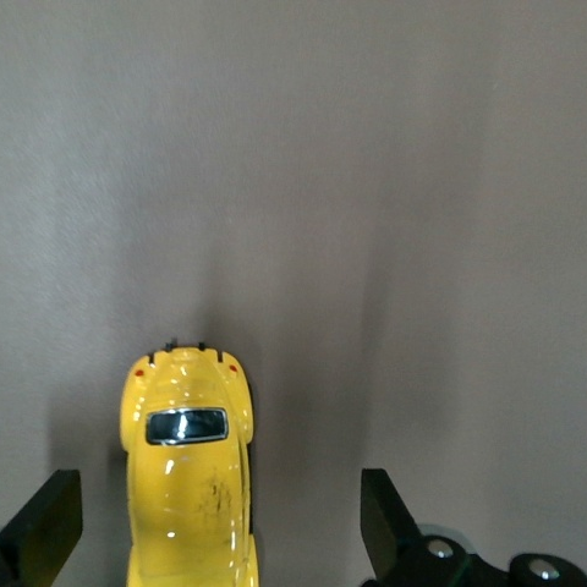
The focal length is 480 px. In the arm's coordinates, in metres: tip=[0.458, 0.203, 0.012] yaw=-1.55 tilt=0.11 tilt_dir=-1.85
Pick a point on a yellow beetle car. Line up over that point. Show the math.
Yellow beetle car: at (187, 471)
Spot straight below the gripper: (222, 478)
Gap right in the image: about -0.011 m
Gap up in the image: about 0.013 m
Image right, in the arm's axes = (cos(yaw), sin(yaw)) = (cos(-1.55), sin(-1.55)) = (0.021, -1.000)
Image up, in the arm's axes = (-sin(yaw), cos(yaw)) = (1.000, 0.021)
Move = gap right * image right + gap up * image up = -0.011 * (0.021, -1.000) + 0.013 * (1.000, 0.021) = (0.013, 0.011) m
New position = tip + move = (0.458, 0.203) + (0.013, 0.011) = (0.471, 0.214) m
Distance to move = sqrt(0.013^2 + 0.011^2) = 0.017 m
Lined up already (within 0.02 m)? 0.017 < 0.02, so yes
